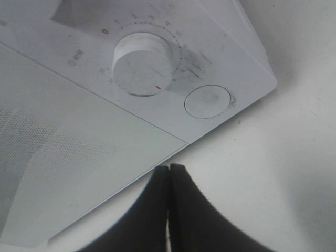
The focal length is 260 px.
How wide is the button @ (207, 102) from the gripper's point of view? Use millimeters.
35 millimeters

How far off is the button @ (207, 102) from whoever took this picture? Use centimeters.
20.2 centimeters

